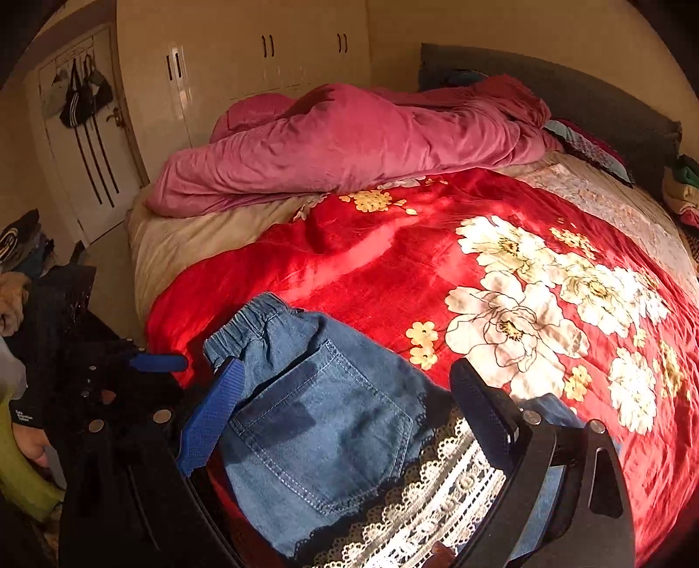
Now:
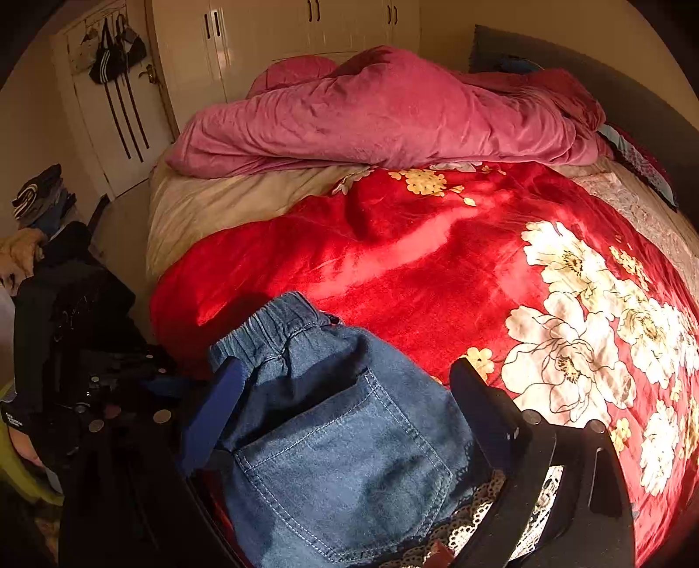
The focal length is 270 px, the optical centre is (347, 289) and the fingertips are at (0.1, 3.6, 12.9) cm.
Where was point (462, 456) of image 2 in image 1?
[418, 405]
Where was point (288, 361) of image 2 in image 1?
[267, 339]
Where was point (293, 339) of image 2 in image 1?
[270, 322]
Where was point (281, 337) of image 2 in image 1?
[260, 322]
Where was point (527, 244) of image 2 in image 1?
[461, 237]
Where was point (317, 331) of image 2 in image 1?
[287, 314]
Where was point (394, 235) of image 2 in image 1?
[346, 246]
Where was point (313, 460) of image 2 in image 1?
[294, 415]
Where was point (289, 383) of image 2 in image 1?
[269, 356]
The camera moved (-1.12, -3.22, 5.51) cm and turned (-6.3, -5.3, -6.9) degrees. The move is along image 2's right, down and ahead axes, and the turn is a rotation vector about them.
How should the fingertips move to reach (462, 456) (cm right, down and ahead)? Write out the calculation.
In image 1: (418, 405)
Lens distortion: too large to triangulate
Depth by eye ≈ 13.5 cm
Right of the camera ≈ 7.3 cm
Down from the camera ≈ 10.5 cm
Offset = (right, down, depth) − fingertips = (7.3, 10.5, 13.5) − (0.1, 3.6, 12.9) = (7.2, 6.9, 0.6) cm
If I closed now, would that point be between the fingertips? no
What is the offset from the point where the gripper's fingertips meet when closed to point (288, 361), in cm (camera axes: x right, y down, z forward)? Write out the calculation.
In image 1: (267, 339)
Lens distortion: small
With the camera's turn undone = (267, 339) rotated by (6.3, 5.3, 6.9) degrees = (291, 300)
Shift in y = 300 − 361 = -61 px
Pixels from centre = 300 − 289 = 11 px
Depth = (focal length × move down − pixels from centre × move ahead) ÷ shift = (270 × (-3.22) − 11 × 5.51) ÷ (-61) = (-869.4 − 60.61) ÷ (-61) = -930.01 ÷ (-61) = 15.2 cm
Right of the camera ≈ -3.5 cm
Down from the camera ≈ 4.2 cm
Offset = (right, down, depth) − fingertips = (-3.5, 4.2, 15.2) − (0.1, 3.6, 12.9) = (-3.6, 0.6, 2.3) cm
If I closed now, would that point be between the fingertips? no
